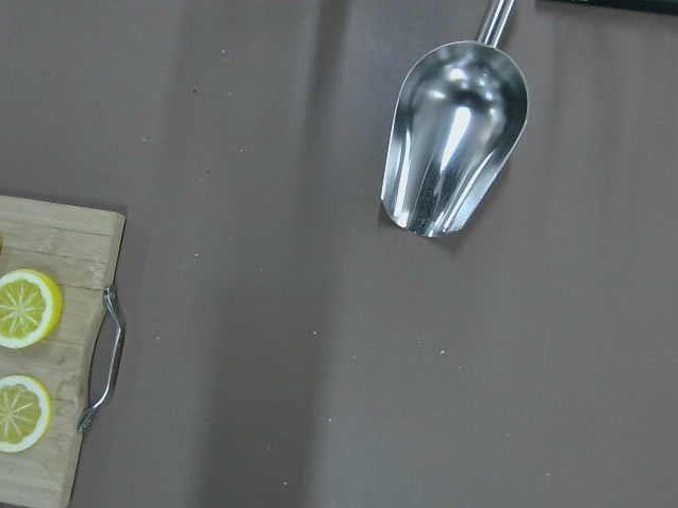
How far back from the lens is the metal scoop at (456, 138)?
[1] 131 centimeters
[2] 38 centimeters
[3] 20 centimeters
[4] 71 centimeters

2

How far is the spot at (187, 409) from me, looking through this camera?
[1] 26 centimeters
[2] 40 centimeters

2

Report the depth value at the spot at (339, 388).
[1] 56 centimeters
[2] 39 centimeters

2

Can you tell how far the spot at (656, 67) is from the camera?
[1] 11 centimeters
[2] 6 centimeters
[3] 40 centimeters
[4] 21 centimeters

3

Work out how far the spot at (170, 272) is from the camera's viewpoint.
[1] 19 centimeters
[2] 41 centimeters

2

Give me the range from the camera to the spot at (165, 449).
[1] 39 centimeters
[2] 11 centimeters
[3] 21 centimeters
[4] 6 centimeters

1

